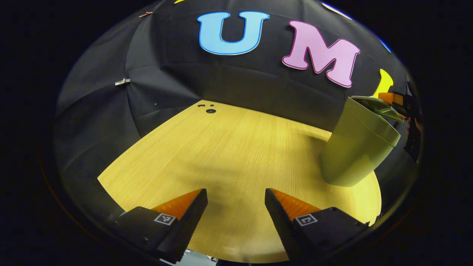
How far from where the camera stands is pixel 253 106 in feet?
2.152

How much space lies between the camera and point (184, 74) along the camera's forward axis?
1.939ft

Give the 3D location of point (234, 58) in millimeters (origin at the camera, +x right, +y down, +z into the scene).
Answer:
(-7, -388, 476)

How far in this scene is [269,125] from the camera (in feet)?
1.920

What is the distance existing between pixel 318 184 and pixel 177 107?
87.8 centimetres

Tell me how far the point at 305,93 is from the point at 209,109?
510 mm

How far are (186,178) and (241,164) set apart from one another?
166mm

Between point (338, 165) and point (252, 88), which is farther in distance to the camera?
point (252, 88)

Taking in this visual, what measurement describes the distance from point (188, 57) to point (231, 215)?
76.5 centimetres

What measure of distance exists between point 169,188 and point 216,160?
166mm

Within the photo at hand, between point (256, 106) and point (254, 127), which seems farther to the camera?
point (256, 106)

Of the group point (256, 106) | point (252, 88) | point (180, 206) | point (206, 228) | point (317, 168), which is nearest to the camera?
point (180, 206)

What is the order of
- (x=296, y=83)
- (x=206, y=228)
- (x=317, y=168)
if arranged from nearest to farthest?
(x=206, y=228) < (x=317, y=168) < (x=296, y=83)

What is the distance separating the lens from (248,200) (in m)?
0.257

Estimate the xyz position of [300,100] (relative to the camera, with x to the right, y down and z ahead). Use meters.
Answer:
(0.312, -0.185, 0.533)

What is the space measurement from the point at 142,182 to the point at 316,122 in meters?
0.795

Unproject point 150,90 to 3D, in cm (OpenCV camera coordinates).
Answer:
(-53.6, -30.9, 59.7)

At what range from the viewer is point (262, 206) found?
24.6 centimetres

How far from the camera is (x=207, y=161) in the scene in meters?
0.351

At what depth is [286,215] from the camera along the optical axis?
0.081 m

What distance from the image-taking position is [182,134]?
0.448 meters

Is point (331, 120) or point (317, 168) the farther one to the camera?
point (331, 120)

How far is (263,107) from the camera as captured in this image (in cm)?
63.8
